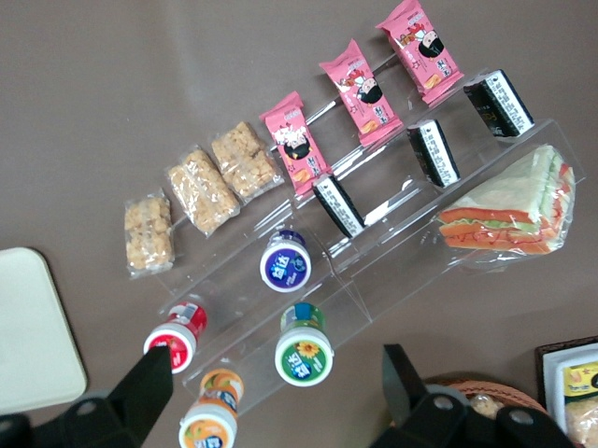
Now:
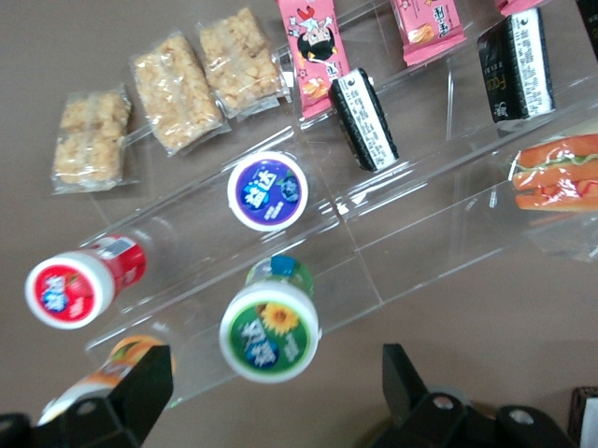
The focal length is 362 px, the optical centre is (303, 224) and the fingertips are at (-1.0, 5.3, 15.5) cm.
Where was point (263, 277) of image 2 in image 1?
[293, 324]
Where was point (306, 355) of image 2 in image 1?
[326, 366]
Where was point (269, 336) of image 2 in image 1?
[304, 360]
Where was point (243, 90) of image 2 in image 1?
[251, 185]
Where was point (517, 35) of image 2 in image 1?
[426, 139]
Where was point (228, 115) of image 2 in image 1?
[243, 202]
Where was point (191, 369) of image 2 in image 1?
[253, 385]
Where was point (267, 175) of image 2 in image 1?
[283, 258]
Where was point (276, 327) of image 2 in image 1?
[307, 354]
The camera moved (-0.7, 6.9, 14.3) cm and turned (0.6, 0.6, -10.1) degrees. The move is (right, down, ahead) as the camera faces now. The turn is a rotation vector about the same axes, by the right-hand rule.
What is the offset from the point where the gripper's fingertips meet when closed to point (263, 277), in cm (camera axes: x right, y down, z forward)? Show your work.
Same point in image 1: (293, 324)
Lens distortion: small
Without the rotation = (293, 324) rotated by (-0.6, -0.6, 10.1) degrees = (271, 324)
Parallax in y = 324 - 277 = 47 px
Pixels from centre = 324 - 224 = 100 px
Depth = (focal length * move down - pixels from centre * move ahead) / parallax = (362 * 6.9 - 100 * 14.3) / 47 = (2497.8 - 1430) / 47 = 1067.8 / 47 = 22.7 cm
Right of the camera = (x - centre x) * depth / focal length = (263 - 303) * 22.7 / 362 = -2.5 cm
Down from the camera = (y - centre y) * depth / focal length = (277 - 224) * 22.7 / 362 = 3.3 cm
From the fingertips = (right, down, depth) - fingertips = (-2.5, 3.3, 22.7) - (-1.0, 5.3, 15.5) = (-1.5, -2.0, 7.2) cm
Between the fingers? no
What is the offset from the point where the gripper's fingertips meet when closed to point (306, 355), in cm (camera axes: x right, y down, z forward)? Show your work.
Same point in image 1: (326, 366)
Lens distortion: small, but the shift is too small to rely on once the turn is undone
Depth ≈ 19.8 cm
Right of the camera = (x - centre x) * depth / focal length = (306 - 303) * 19.8 / 362 = 0.2 cm
Down from the camera = (y - centre y) * depth / focal length = (355 - 224) * 19.8 / 362 = 7.2 cm
From the fingertips = (right, down, depth) - fingertips = (0.2, 7.2, 19.8) - (-1.0, 5.3, 15.5) = (1.2, 1.9, 4.3) cm
Between the fingers? no
